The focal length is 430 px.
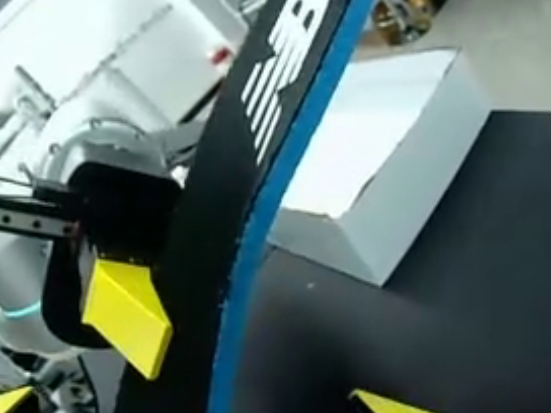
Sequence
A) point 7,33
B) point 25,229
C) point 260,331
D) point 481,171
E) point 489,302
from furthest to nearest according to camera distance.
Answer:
point 7,33, point 260,331, point 481,171, point 489,302, point 25,229

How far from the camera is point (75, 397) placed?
180.1 cm

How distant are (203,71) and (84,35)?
1546mm

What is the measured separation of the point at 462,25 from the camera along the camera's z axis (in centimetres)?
251.3

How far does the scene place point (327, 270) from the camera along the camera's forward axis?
1.673ft

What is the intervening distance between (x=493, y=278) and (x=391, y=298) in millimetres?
108

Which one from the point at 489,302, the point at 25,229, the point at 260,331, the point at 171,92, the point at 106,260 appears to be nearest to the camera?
the point at 106,260

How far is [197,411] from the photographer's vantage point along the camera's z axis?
9.1 cm

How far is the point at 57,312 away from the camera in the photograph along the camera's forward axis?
0.213 meters

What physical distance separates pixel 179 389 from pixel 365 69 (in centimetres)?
62.0

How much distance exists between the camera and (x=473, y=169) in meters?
0.466

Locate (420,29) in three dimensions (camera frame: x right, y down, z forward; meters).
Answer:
(1.095, -1.289, 2.831)

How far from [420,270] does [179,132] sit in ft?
4.240

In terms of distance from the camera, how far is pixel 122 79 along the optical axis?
146.54 inches

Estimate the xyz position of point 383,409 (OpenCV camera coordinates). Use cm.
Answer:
(2.7, 4.6, 9.0)

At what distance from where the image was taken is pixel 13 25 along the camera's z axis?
374.7 cm

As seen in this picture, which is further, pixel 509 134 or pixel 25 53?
pixel 25 53

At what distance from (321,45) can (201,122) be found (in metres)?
1.402

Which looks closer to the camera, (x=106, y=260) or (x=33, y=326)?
(x=106, y=260)

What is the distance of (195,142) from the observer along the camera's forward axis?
4.243 feet

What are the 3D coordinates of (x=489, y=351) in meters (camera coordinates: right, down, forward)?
(0.181, 0.111, 0.308)

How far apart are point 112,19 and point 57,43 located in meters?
0.677

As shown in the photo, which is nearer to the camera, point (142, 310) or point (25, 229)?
point (142, 310)
